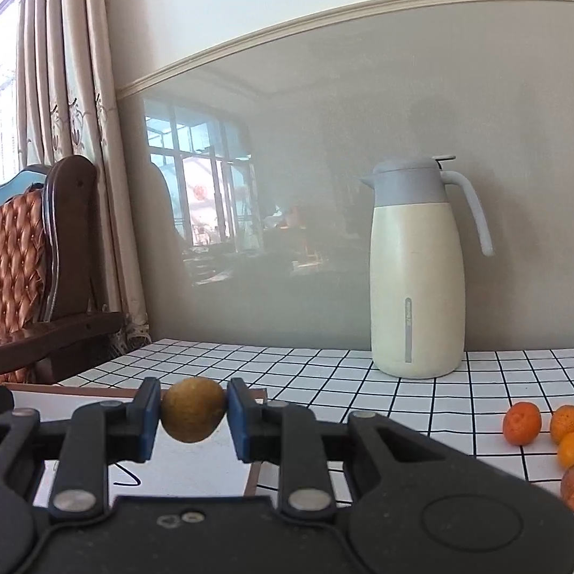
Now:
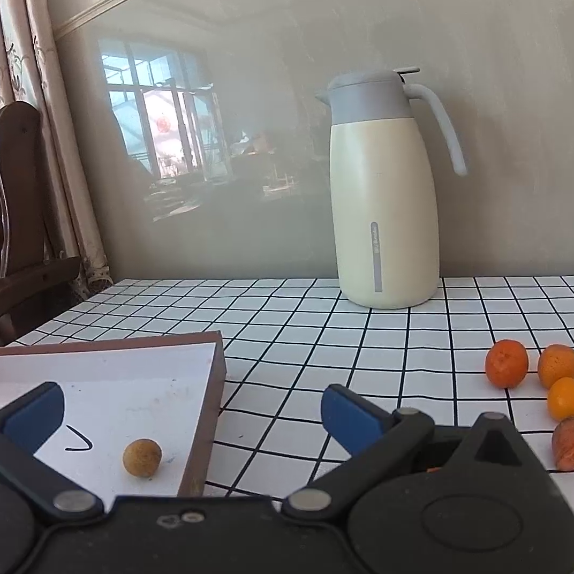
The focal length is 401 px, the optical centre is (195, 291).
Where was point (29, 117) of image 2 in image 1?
[87, 172]
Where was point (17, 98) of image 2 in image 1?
[76, 151]
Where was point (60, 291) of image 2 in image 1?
[99, 342]
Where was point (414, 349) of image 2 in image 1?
[439, 414]
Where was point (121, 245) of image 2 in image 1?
[163, 306]
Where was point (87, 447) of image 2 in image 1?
[135, 483]
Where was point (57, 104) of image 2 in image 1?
[114, 162]
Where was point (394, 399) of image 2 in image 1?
hidden
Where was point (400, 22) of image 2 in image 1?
[439, 109]
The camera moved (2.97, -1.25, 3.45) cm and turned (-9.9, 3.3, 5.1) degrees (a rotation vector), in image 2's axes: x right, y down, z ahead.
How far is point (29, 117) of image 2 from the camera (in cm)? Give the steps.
Same point in image 1: (87, 172)
Lens distortion: too large to triangulate
Depth ≈ 68.7 cm
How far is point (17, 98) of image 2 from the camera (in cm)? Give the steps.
Same point in image 1: (76, 151)
Lens distortion: too large to triangulate
Depth ≈ 71.5 cm
